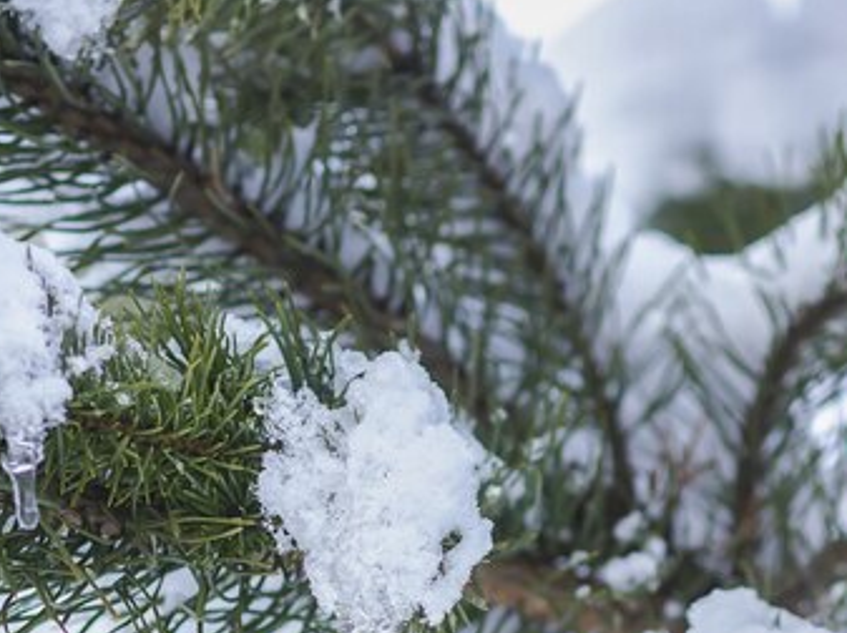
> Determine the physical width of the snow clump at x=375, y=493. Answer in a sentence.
To grasp the snow clump at x=375, y=493, the gripper must open about 6 centimeters.
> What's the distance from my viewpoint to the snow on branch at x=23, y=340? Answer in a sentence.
The snow on branch at x=23, y=340 is at a depth of 59 centimeters.
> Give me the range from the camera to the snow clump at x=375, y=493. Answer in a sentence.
By my estimate, the snow clump at x=375, y=493 is 65 centimeters from the camera.
